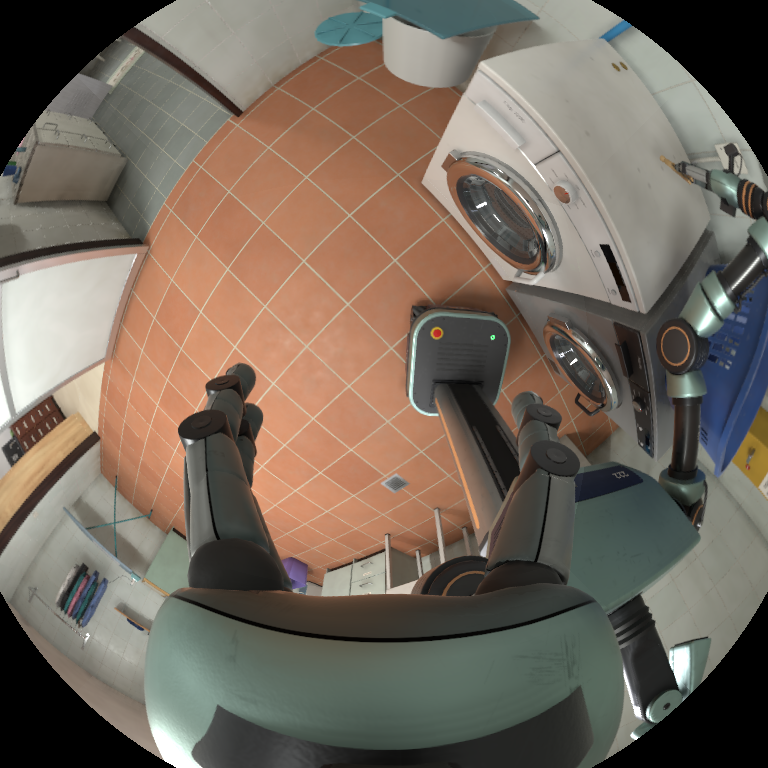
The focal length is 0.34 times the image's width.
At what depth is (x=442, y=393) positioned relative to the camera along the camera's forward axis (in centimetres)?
99.5

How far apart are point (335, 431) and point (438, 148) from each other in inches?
56.26

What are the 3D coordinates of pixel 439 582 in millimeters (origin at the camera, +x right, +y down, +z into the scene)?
(52, 188, 195)

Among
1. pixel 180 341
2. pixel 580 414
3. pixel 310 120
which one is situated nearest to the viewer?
pixel 310 120

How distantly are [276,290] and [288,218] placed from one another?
1.176ft

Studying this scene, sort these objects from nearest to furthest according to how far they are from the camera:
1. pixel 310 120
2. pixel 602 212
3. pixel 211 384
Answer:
1. pixel 211 384
2. pixel 602 212
3. pixel 310 120

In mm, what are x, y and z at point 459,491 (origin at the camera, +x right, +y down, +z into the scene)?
(536, 763, 1710)

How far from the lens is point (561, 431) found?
59.38 inches

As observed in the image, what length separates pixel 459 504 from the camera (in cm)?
177.3

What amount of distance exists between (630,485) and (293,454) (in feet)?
5.404

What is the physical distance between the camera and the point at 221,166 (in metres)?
0.841

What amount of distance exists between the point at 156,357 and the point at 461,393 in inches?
72.57

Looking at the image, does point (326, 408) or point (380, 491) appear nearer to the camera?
point (326, 408)

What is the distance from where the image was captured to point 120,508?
1.931 metres

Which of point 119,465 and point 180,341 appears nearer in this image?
point 180,341

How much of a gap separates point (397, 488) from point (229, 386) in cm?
174.5

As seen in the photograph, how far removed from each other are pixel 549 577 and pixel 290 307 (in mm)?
1317

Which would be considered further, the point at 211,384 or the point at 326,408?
the point at 326,408

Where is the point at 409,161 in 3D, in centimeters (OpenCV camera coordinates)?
(11.6, -101.2, 89.3)

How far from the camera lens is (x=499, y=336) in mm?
994

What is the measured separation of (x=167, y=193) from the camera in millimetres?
854

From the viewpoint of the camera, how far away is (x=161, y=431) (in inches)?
60.37

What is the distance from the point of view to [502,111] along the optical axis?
0.265 meters
